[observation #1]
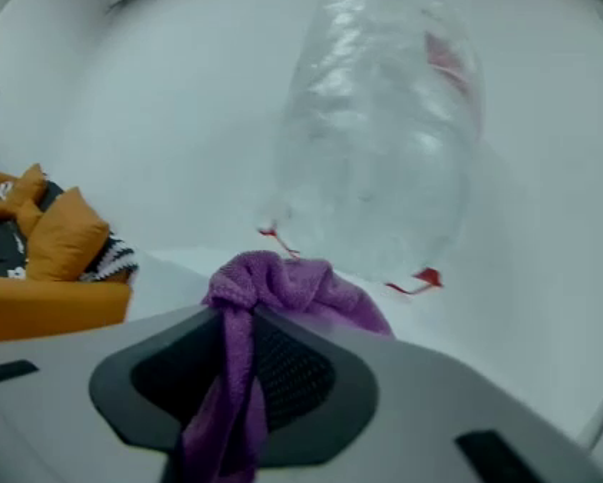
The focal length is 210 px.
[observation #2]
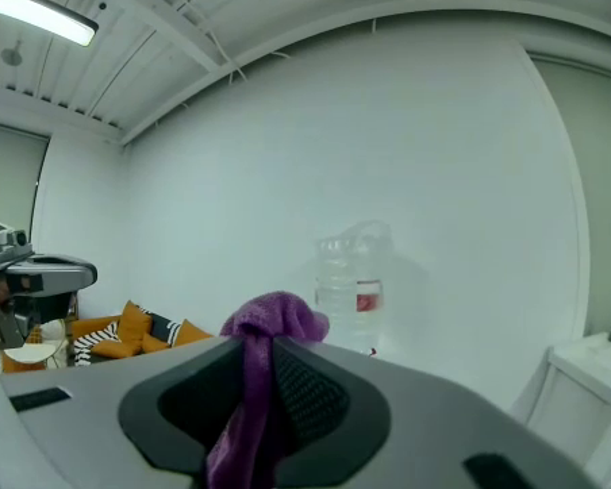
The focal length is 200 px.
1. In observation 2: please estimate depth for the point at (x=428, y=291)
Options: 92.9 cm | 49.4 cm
92.9 cm
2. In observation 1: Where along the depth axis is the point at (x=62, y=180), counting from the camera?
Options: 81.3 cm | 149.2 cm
81.3 cm
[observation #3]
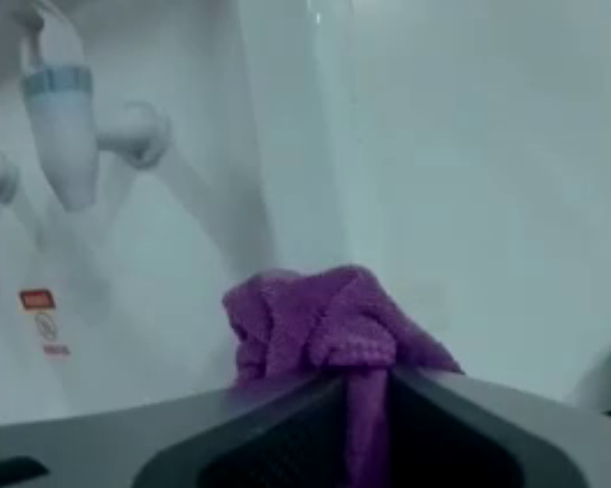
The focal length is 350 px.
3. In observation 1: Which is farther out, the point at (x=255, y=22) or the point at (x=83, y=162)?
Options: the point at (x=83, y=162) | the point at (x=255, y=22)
the point at (x=83, y=162)
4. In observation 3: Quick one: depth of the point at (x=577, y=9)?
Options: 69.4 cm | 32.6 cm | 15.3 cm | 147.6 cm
32.6 cm
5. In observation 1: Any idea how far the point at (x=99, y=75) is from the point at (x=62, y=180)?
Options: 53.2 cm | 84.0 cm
84.0 cm
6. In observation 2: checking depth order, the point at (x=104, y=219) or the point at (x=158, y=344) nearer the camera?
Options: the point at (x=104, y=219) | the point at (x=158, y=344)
the point at (x=158, y=344)
